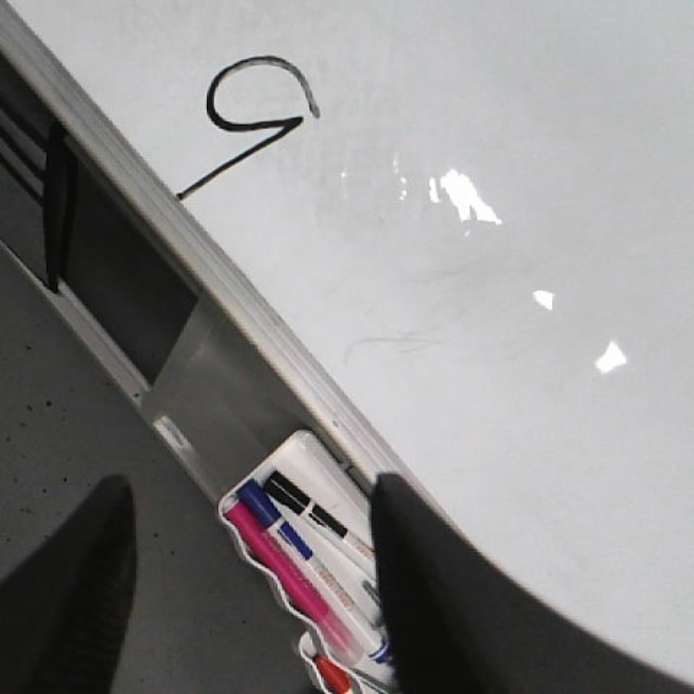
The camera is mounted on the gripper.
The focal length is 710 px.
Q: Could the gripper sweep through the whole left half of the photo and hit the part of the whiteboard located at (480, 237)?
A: no
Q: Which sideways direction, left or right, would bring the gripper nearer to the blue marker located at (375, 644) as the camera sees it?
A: right
